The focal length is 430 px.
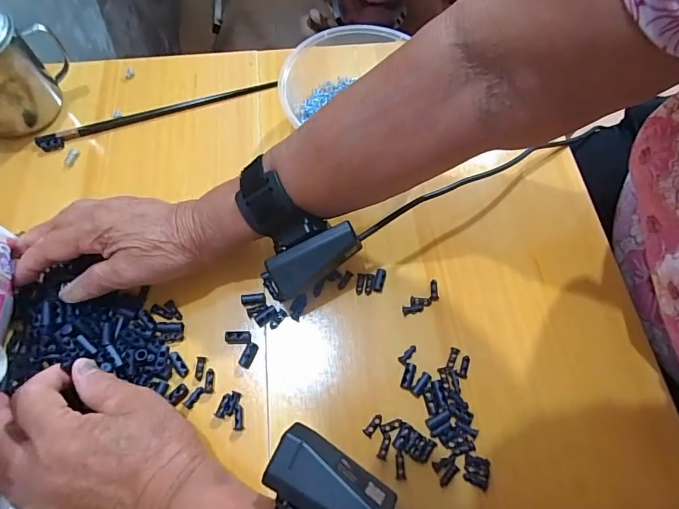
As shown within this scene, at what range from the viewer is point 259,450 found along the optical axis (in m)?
0.299

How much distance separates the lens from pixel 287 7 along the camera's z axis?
4.211 feet

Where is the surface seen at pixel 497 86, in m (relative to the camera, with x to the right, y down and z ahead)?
(0.088, -0.093, 0.236)

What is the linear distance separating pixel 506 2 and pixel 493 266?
0.667ft

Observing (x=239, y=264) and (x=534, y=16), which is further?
(x=239, y=264)

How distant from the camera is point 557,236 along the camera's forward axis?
1.523ft

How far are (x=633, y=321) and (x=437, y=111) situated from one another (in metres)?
0.247

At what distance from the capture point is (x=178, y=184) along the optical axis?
39.2 cm

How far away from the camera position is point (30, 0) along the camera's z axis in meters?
0.551

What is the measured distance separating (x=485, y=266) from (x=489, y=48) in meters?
0.184

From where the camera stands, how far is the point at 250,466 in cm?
29.6

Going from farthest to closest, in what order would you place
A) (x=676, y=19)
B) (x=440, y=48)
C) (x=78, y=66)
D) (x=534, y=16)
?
(x=78, y=66) > (x=440, y=48) > (x=534, y=16) > (x=676, y=19)

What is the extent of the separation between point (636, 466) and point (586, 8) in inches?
11.42

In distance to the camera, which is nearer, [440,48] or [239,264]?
[440,48]

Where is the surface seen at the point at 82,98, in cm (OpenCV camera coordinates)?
(-26.4, -16.0, 44.3)

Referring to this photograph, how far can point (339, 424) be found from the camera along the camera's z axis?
0.306 m

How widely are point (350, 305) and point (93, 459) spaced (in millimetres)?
192

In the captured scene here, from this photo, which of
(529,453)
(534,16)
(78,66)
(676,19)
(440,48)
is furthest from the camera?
(78,66)

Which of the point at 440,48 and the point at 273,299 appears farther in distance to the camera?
the point at 273,299

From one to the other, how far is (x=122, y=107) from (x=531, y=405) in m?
0.472

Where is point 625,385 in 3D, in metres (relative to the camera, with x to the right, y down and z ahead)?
(0.212, 0.097, 0.315)

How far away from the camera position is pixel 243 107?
0.424m

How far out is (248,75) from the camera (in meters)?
0.465
